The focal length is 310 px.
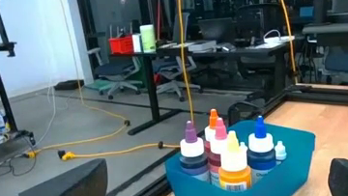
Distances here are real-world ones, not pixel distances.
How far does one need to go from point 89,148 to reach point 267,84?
1800mm

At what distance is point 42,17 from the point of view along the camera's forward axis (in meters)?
4.377

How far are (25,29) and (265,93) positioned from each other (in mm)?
3183

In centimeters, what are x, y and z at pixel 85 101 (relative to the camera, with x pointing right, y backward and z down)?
(-116.5, -423.2, 5.8)

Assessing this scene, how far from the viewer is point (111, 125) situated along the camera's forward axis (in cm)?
321.4

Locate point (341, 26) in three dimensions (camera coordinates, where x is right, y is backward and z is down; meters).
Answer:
(0.562, -1.029, -0.240)

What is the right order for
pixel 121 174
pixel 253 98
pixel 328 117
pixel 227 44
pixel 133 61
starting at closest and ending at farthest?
pixel 328 117, pixel 121 174, pixel 227 44, pixel 253 98, pixel 133 61

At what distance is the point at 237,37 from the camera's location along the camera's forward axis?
2.509 meters

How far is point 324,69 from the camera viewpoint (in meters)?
2.533

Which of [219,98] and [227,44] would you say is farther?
[219,98]

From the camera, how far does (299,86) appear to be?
2.749 feet

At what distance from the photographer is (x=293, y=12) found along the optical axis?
263.2 cm

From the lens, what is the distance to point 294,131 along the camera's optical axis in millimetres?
434

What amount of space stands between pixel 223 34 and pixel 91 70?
276.8cm

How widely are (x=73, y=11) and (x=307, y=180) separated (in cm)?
470.5

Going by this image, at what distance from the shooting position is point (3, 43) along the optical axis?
8.377 feet

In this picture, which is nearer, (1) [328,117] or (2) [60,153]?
(1) [328,117]

